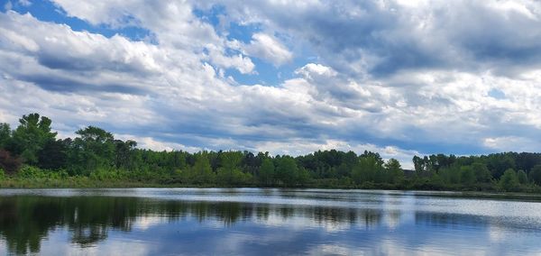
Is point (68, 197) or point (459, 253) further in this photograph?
point (68, 197)

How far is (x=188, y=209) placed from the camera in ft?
163

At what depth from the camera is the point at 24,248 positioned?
74.1ft

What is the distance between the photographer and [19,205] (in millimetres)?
45531

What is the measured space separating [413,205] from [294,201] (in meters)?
17.7

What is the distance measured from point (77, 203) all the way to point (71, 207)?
21.8ft

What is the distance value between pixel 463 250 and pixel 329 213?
21870mm

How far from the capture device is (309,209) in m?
54.1

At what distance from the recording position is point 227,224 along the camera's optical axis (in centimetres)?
3678

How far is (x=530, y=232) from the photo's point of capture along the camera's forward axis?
38.9 m

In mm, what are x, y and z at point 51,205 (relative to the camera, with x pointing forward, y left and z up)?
(46750, 21556, -7689)

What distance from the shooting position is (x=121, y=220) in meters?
36.6

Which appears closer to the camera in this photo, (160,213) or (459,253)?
(459,253)

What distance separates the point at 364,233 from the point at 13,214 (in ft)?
88.0

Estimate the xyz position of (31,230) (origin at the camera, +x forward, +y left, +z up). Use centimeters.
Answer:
(2867, 1447, -619)

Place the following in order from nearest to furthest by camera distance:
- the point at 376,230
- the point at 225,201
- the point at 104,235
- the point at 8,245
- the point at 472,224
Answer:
the point at 8,245 → the point at 104,235 → the point at 376,230 → the point at 472,224 → the point at 225,201

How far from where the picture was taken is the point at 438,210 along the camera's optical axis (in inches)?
2338

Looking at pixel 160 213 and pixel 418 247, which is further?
pixel 160 213

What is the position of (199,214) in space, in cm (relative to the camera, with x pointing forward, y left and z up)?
(4497, 671, -817)

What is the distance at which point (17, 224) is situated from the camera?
3069 centimetres

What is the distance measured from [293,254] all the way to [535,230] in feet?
87.4

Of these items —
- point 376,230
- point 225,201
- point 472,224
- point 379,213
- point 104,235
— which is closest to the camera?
point 104,235

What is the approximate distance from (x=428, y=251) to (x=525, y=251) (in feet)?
22.2
